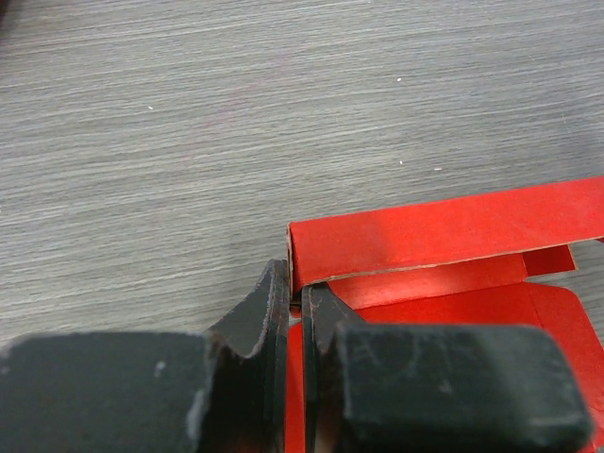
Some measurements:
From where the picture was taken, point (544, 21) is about 25 cm away.
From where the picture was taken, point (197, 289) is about 19 cm away.
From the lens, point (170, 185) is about 21 cm away.
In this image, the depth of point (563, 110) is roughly 23 cm.
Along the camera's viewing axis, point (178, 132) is 22 cm out.
